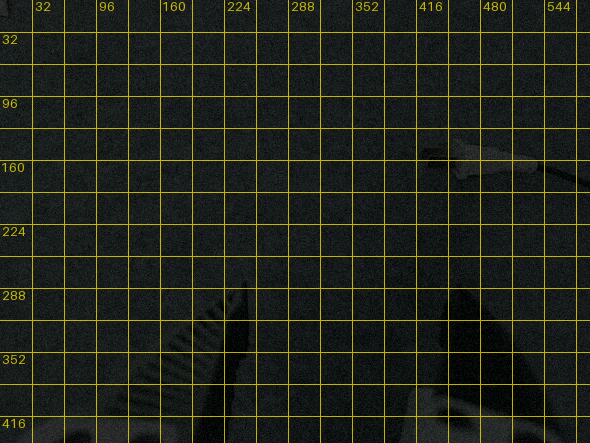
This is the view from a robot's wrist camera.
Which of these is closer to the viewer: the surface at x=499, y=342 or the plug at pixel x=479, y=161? the surface at x=499, y=342
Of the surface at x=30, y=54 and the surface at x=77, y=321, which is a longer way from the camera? the surface at x=30, y=54
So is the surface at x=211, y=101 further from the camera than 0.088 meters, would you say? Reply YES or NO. YES
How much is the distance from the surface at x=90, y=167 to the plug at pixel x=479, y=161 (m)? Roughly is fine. about 0.17 meters
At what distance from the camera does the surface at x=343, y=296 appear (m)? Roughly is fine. about 0.16 meters
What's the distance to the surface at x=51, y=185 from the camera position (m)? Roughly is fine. about 0.18 meters
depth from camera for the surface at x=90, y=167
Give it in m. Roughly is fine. about 0.18 meters
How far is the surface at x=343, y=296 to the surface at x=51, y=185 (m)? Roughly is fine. about 0.13 meters
